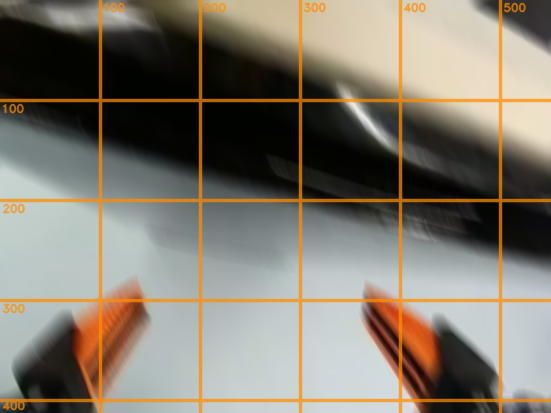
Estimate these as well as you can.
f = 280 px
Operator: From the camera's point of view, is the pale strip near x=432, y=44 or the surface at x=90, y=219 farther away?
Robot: The surface at x=90, y=219.
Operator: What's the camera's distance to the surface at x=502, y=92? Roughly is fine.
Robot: Roughly 130 mm.
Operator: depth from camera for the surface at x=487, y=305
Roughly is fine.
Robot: Roughly 1144 mm.
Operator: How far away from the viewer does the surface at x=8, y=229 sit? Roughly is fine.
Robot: Roughly 692 mm.
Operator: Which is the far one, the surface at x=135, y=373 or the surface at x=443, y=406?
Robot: The surface at x=135, y=373.
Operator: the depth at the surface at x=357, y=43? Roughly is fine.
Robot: Roughly 112 mm.
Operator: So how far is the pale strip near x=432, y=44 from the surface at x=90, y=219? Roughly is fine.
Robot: Roughly 874 mm.
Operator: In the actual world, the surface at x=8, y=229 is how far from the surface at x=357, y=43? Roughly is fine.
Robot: Roughly 951 mm.
